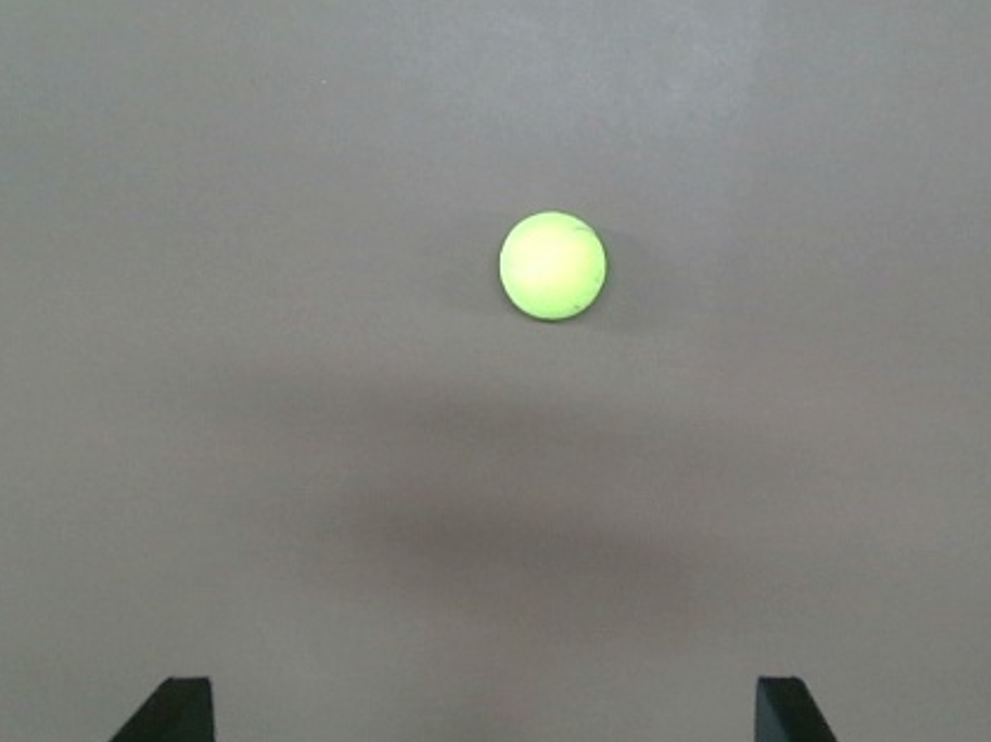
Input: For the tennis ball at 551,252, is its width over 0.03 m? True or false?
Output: True.
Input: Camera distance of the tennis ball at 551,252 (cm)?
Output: Around 55.1 cm.
